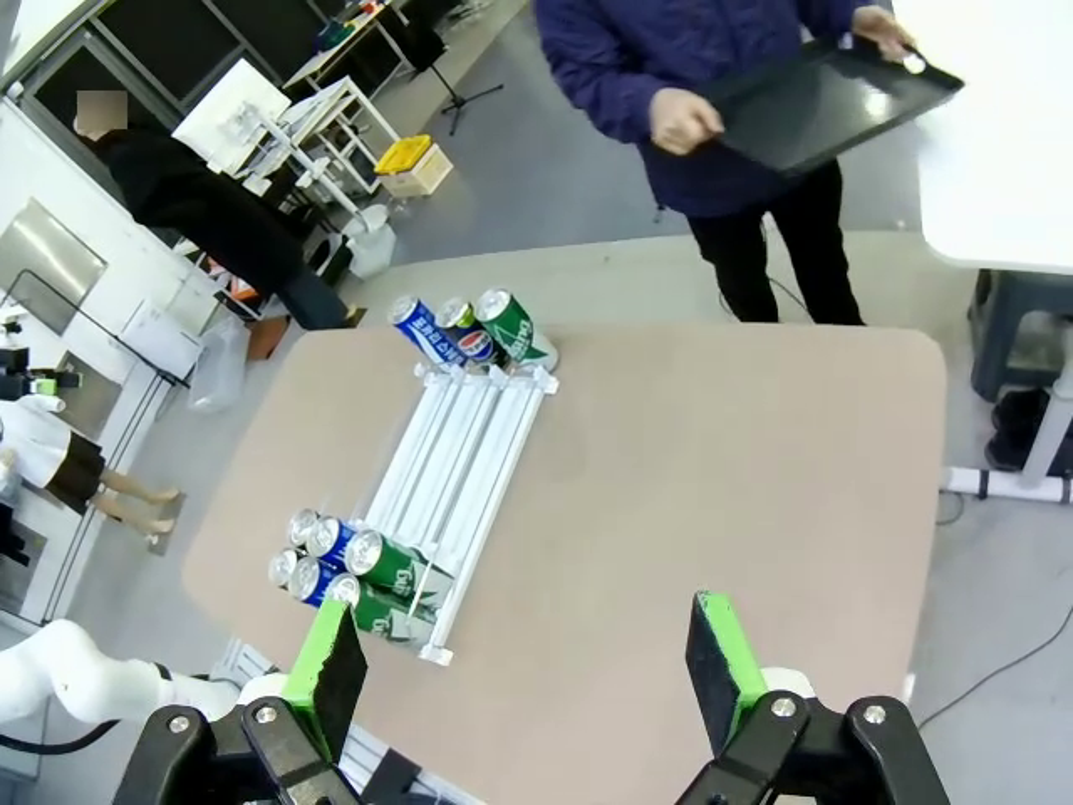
Do you know how wide the green can near [378, 560] is? Measure in cm. Tell me briefly.
Answer: Around 4.7 cm across.
Which one is more in the foreground, the can rack near [453, 465] or the green can near [378, 560]? Answer in a sentence.
Answer: The green can is closer to the camera.
Determine the distance from the can rack near [453, 465] to the green can near [378, 560]. Measure in cm. Tell me briefly.
Answer: Just about 22.6 cm.
